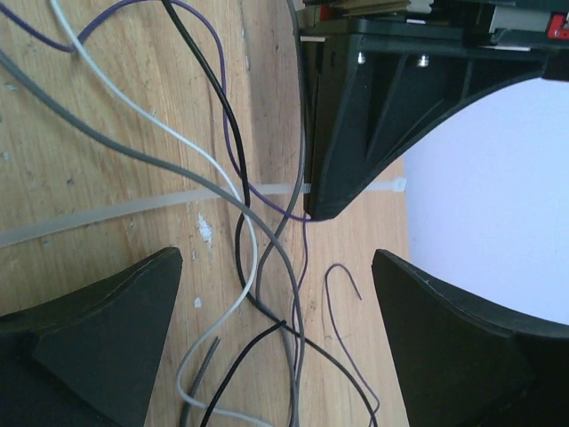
Robot, is the long straight pale strip under 4 cm from your finger tips? Write 1 for yes and 0 for no. Answer: 0
